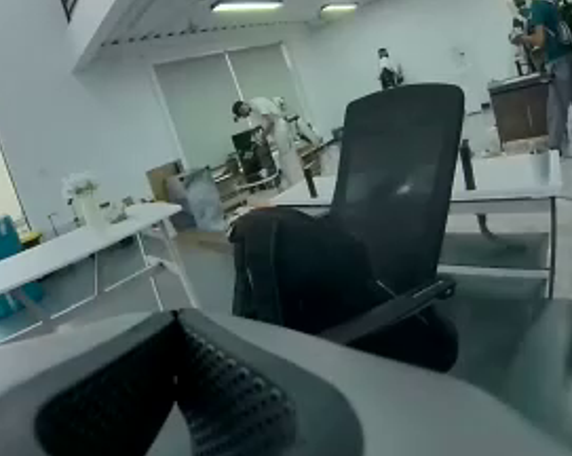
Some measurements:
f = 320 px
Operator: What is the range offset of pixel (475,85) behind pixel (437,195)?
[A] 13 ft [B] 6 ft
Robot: [A]
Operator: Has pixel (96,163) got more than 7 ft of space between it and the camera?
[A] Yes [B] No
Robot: [A]
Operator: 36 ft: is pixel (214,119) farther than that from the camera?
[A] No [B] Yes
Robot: [A]
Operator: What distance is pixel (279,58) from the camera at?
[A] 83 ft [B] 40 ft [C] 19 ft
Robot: [C]
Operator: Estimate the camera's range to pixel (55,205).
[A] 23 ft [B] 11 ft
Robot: [B]
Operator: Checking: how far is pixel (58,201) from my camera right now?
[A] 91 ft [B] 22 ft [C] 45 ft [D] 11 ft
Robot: [D]
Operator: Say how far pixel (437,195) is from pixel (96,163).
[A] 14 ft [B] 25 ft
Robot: [A]
